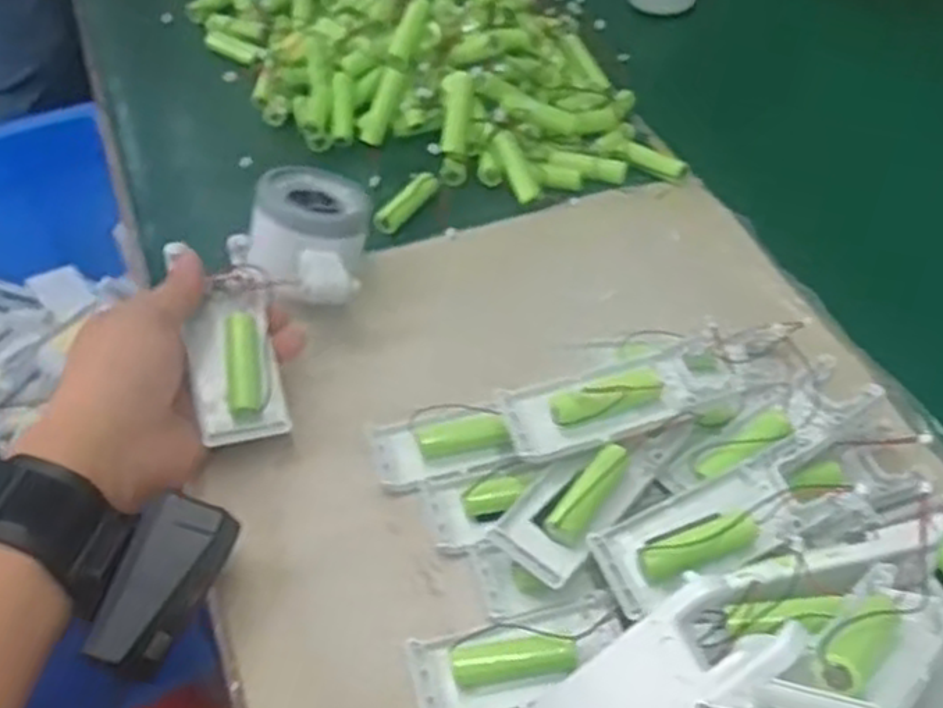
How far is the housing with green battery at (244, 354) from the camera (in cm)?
45.0
